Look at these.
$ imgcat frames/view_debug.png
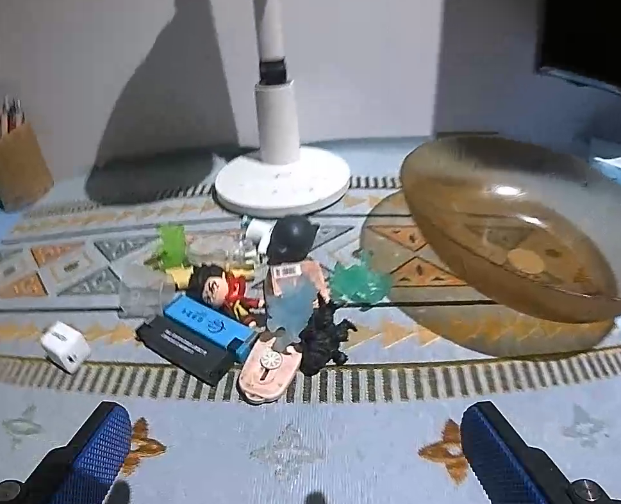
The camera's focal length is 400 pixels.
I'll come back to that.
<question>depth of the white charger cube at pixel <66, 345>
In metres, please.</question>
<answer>0.243 m</answer>
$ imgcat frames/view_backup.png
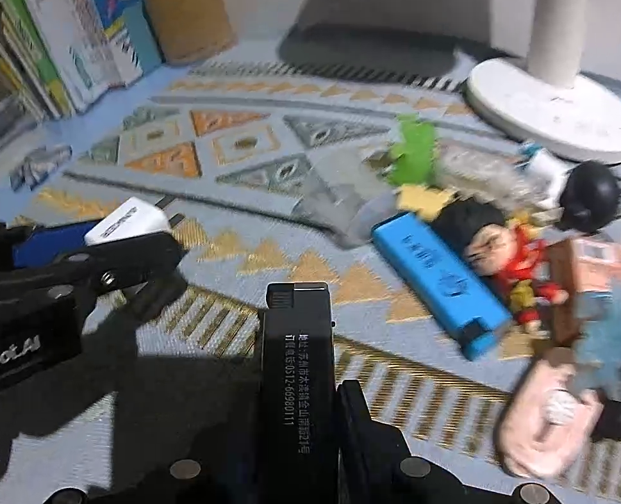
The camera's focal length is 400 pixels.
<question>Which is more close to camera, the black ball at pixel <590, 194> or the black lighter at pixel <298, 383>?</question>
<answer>The black lighter</answer>
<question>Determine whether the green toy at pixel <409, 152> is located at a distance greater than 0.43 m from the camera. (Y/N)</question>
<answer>N</answer>
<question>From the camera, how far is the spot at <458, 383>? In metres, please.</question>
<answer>0.146 m</answer>
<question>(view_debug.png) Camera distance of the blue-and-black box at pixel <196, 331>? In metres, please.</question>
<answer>0.272 m</answer>
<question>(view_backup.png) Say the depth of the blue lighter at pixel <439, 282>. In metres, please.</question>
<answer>0.164 m</answer>
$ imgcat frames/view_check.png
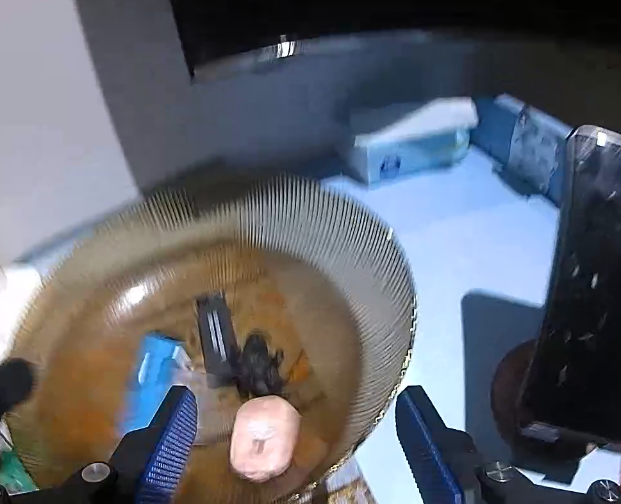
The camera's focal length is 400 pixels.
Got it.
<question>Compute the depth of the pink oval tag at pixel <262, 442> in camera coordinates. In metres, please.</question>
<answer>0.204 m</answer>
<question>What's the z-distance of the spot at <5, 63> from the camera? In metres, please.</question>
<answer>0.269 m</answer>
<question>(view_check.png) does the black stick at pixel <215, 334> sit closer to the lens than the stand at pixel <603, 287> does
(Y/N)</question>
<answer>N</answer>
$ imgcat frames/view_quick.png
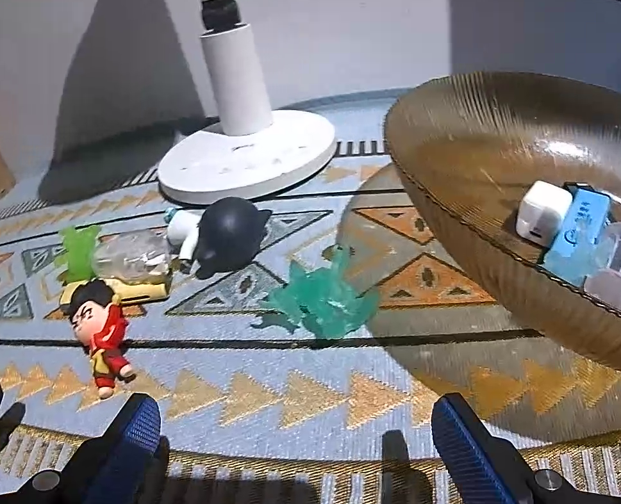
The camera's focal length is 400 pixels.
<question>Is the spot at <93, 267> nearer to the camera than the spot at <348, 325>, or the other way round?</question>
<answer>The spot at <348, 325></answer>
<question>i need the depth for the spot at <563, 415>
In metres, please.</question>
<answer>0.128 m</answer>
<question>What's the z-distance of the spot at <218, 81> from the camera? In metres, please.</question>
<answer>0.315 m</answer>
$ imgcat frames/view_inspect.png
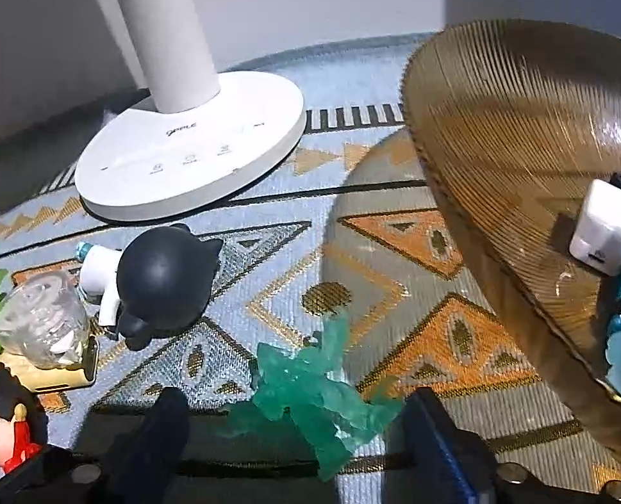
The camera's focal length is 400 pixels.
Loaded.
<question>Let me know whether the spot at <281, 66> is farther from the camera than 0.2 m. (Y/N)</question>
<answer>Y</answer>
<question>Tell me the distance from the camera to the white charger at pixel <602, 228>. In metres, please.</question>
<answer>0.127 m</answer>
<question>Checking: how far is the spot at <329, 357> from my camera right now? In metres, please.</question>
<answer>0.124 m</answer>
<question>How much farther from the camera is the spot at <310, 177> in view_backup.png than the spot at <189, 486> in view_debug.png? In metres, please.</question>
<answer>0.056 m</answer>
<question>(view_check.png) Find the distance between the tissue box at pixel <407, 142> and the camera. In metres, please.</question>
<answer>0.395 m</answer>
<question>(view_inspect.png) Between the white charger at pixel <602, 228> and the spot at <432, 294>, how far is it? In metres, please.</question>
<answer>0.078 m</answer>
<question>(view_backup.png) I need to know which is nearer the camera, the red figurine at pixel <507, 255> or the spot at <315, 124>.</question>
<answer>The red figurine at pixel <507, 255></answer>
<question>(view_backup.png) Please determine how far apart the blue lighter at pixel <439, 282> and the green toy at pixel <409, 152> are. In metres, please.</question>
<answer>0.084 m</answer>
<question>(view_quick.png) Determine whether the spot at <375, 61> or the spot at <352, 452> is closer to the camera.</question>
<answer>The spot at <352, 452></answer>
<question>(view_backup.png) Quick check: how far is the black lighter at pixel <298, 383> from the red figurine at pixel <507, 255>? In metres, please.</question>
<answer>0.105 m</answer>
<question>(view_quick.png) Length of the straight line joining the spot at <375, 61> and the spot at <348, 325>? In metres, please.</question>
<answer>0.301 m</answer>
